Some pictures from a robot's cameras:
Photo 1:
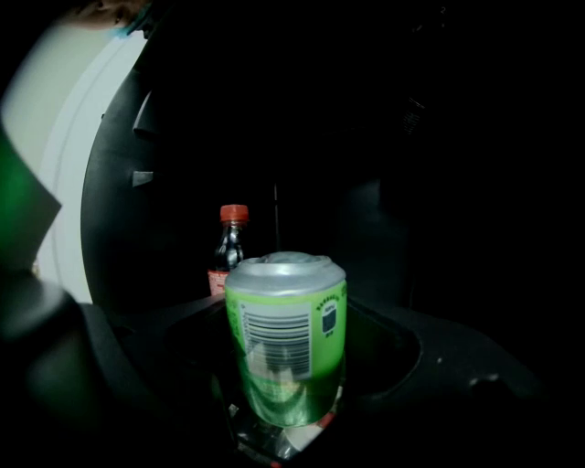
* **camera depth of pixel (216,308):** 2.4 in
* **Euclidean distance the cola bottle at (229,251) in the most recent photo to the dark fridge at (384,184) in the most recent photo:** 10.5 in
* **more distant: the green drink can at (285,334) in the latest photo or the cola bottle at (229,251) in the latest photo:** the cola bottle
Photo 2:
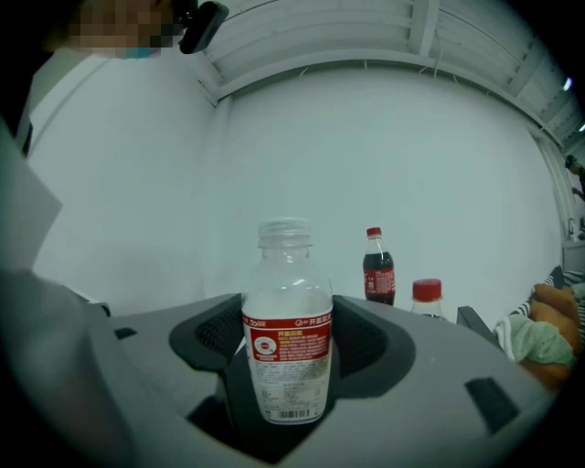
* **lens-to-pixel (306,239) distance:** 3.3 in
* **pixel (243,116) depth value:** 36.3 in
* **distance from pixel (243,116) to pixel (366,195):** 44.3 in
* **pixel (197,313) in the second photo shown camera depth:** 2.1 in
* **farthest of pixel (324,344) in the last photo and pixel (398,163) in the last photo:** pixel (398,163) in the last photo
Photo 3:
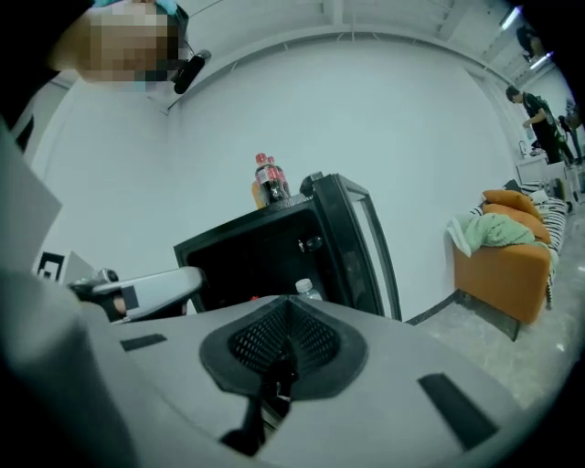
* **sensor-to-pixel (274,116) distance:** 33.1 in
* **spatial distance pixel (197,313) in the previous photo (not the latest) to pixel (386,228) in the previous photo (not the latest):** 27.2 in
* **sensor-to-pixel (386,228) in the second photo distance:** 21.7 in
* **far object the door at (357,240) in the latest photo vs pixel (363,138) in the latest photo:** pixel (363,138) in the latest photo
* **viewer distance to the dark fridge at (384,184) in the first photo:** 8.4 in
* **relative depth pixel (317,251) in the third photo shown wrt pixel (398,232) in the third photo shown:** -17.2 in
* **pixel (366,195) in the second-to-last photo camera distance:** 23.4 in
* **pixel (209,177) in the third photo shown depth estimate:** 36.5 in
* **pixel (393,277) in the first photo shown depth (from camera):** 8.2 in
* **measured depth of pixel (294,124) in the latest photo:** 32.4 in
